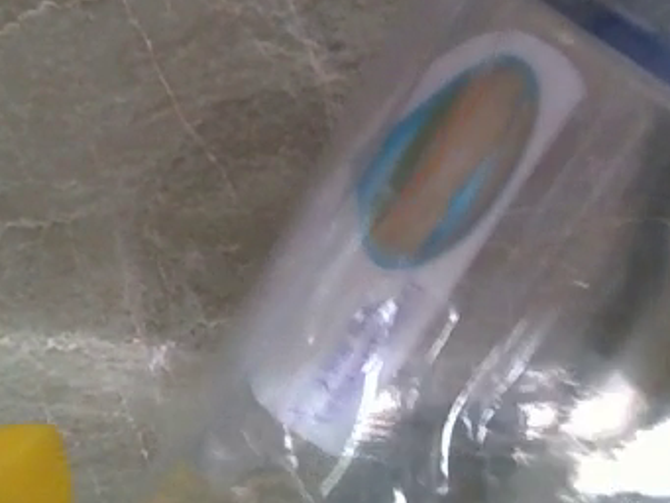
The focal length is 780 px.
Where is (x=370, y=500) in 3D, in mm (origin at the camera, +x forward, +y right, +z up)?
(106, 5, -33)

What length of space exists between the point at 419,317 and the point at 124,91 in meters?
0.047

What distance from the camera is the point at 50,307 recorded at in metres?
0.116

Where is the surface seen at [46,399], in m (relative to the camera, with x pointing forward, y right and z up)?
(0.122, -0.043, -0.022)

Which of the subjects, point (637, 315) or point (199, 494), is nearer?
point (637, 315)

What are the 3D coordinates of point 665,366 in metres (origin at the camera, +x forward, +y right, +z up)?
(0.089, 0.039, -0.013)

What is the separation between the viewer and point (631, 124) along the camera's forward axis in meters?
0.080

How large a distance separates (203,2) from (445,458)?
2.54 inches

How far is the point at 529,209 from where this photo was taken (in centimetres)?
8.6

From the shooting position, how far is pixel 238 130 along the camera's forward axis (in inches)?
3.90

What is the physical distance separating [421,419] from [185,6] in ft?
0.194

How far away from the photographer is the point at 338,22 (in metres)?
0.091

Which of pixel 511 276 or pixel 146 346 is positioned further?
pixel 146 346

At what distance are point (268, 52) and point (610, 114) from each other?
4.2 cm

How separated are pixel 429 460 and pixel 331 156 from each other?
0.041m

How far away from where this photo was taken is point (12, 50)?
0.102m

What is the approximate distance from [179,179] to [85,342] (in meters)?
0.031

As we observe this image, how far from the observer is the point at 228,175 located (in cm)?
10.2

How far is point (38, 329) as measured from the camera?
118 millimetres

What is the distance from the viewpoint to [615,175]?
0.082 m
